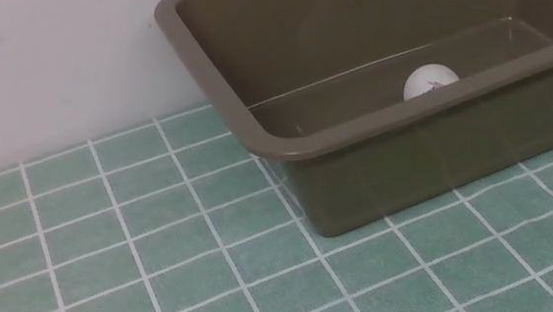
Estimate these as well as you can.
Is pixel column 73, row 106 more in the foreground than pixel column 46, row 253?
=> nope
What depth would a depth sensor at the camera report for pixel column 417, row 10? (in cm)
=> 67.7 cm
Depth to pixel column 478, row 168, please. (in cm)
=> 53.6 cm
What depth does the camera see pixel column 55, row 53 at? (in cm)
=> 63.6 cm
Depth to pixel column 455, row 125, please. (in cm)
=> 49.5 cm
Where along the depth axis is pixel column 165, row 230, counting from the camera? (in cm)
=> 56.7 cm
